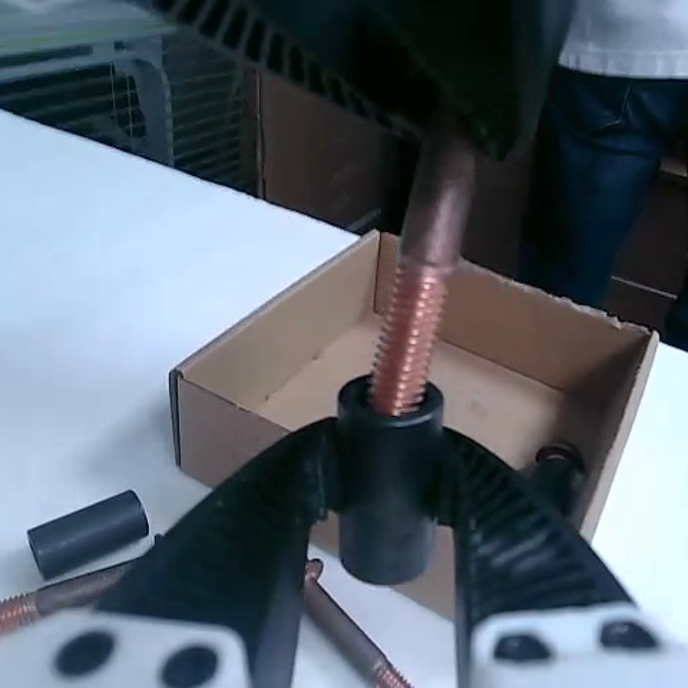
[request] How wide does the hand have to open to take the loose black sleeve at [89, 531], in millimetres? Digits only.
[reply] 18
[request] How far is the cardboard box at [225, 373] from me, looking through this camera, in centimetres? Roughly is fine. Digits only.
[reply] 28
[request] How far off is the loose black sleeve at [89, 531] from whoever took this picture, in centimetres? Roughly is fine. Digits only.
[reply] 22
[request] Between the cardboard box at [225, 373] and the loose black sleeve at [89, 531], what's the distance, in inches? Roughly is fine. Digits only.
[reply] 3
